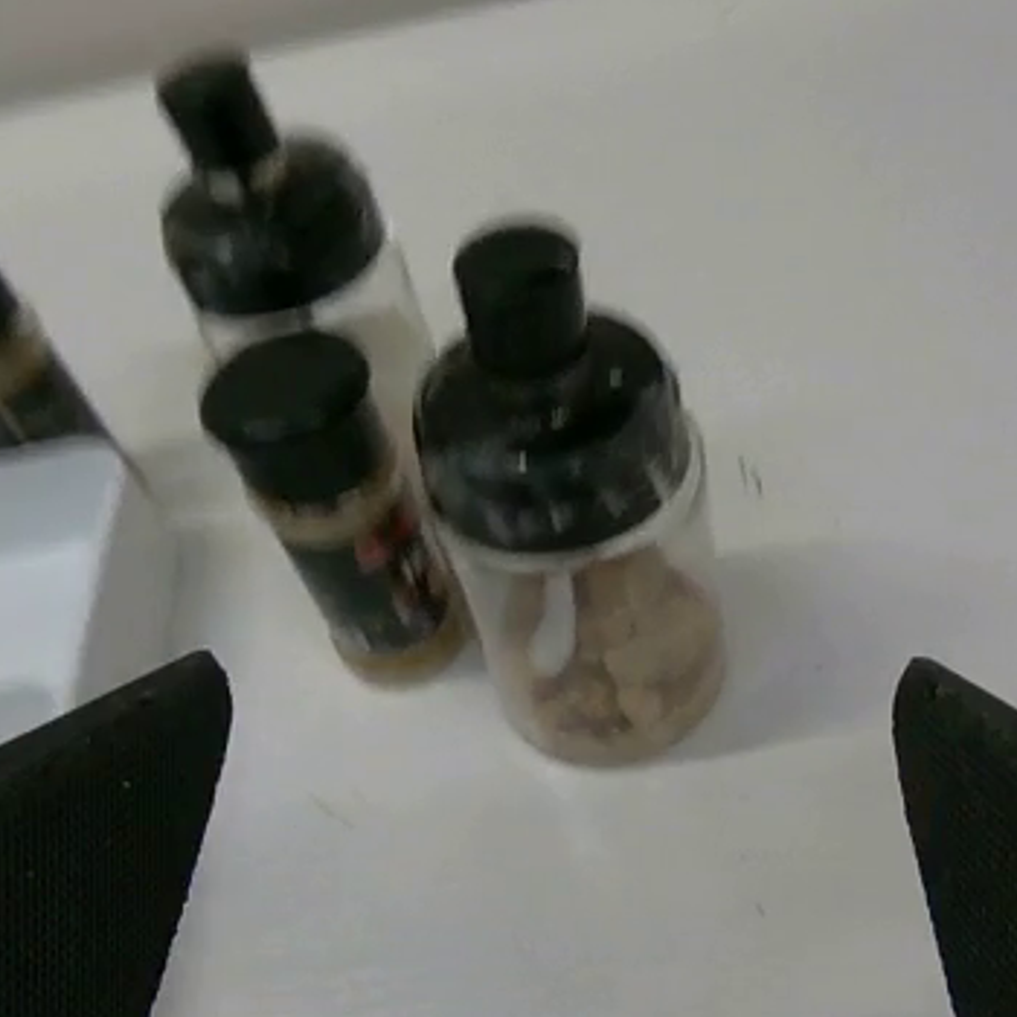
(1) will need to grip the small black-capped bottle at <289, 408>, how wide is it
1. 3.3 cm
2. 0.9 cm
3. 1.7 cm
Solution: 1. 3.3 cm
